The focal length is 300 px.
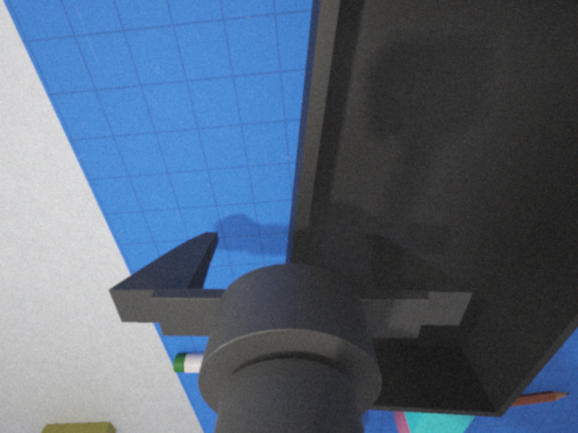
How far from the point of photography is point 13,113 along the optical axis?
1071 mm

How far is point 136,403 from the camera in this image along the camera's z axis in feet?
6.634

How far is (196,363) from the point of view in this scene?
27.4 centimetres

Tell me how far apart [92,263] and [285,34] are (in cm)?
160.0

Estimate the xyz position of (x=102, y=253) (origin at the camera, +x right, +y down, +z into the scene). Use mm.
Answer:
(-867, 170, 1383)

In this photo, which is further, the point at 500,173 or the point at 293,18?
the point at 500,173

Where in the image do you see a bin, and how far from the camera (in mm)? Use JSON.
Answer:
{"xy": [448, 180], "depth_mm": 193}

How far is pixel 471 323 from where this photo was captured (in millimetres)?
259

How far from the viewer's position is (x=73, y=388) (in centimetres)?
193.7

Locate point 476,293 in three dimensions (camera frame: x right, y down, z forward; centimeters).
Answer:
(15.2, 6.3, 24.2)

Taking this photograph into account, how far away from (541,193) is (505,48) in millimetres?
99

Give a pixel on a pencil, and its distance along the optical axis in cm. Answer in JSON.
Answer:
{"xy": [538, 398], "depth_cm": 30.9}

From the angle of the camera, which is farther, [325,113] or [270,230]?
[270,230]

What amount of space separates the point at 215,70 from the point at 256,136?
1.64 inches

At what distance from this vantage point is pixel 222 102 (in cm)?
17.3

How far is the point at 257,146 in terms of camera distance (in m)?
0.185

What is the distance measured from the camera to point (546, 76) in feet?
0.530

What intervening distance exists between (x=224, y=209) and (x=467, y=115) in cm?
16.2

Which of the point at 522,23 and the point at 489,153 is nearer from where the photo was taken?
the point at 522,23
